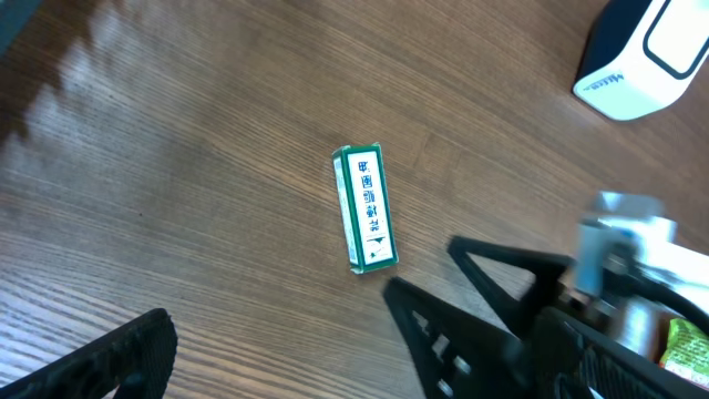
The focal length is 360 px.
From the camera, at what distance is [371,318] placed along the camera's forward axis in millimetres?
300

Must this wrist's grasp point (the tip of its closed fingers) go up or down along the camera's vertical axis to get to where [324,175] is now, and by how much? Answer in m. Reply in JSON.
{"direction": "up", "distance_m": 0.054}

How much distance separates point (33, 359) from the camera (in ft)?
0.735

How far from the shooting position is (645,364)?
0.065 m

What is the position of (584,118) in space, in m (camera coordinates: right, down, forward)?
(0.249, -0.090, 0.389)

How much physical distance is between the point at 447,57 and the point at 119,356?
336 millimetres

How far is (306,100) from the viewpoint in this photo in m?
0.288

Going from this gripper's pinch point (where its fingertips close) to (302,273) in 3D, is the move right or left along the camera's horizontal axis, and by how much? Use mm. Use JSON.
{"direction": "left", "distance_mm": 41}

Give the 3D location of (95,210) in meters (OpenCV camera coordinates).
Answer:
(-0.174, 0.006, 0.237)

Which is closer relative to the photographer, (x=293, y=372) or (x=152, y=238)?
(x=152, y=238)

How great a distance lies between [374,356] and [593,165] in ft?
1.019

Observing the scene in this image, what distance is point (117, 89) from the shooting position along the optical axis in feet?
0.801

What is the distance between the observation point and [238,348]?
26.4 cm

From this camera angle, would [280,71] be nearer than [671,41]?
Yes

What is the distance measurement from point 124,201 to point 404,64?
246 mm

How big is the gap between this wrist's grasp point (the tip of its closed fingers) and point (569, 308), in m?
0.150

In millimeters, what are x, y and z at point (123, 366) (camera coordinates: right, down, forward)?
(-49, 35, 75)

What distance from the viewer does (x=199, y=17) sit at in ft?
0.864

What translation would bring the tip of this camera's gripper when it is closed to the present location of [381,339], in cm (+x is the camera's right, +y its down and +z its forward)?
(2.2, 8.3, 20.6)

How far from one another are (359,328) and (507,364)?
0.530 feet

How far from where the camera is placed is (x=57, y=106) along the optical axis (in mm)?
232

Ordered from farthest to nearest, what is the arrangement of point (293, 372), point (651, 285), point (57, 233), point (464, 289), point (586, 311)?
point (464, 289) > point (293, 372) > point (57, 233) > point (586, 311) > point (651, 285)

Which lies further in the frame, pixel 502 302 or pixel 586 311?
pixel 502 302

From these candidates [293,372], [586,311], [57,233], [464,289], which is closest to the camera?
[586,311]

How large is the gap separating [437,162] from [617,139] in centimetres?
24.1

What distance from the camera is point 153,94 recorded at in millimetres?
251

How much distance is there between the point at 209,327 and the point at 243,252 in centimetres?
5.8
